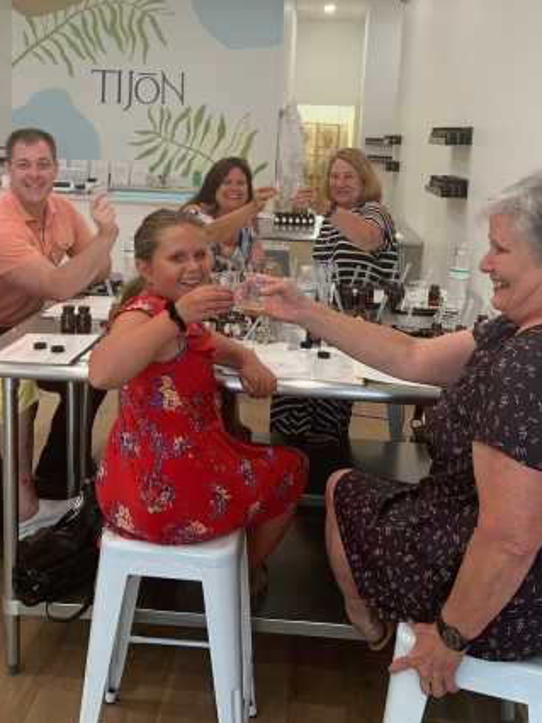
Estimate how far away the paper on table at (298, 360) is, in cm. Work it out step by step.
Endpoints: (259, 358), (361, 371)
True size ≈ 25.8 cm
Apparent size = √((361 − 259)² + (371 − 358)²) = 103 px
Focal length ≈ 850 px
Depth = focal length × true size ÷ apparent size = 850 × 25.8 ÷ 103 = 212.9 cm
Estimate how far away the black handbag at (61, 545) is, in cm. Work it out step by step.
Endpoints: (92, 482), (74, 616)
True size ≈ 35.5 cm
Apparent size = √((92 − 74)² + (616 − 482)²) = 135 px
Depth = focal length × true size ÷ apparent size = 850 × 35.5 ÷ 135 = 223.5 cm
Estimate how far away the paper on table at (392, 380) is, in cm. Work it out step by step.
Endpoints: (355, 363), (435, 385)
True size ≈ 19.4 cm
Apparent size = √((435 − 355)² + (385 − 363)²) = 83 px
Depth = focal length × true size ÷ apparent size = 850 × 19.4 ÷ 83 = 198.7 cm
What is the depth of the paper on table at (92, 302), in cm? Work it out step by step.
Endpoints: (45, 308), (112, 308)
True size ≈ 21.4 cm
Apparent size = 112 − 45 = 67 px
Depth = focal length × true size ÷ apparent size = 850 × 21.4 ÷ 67 = 271.5 cm
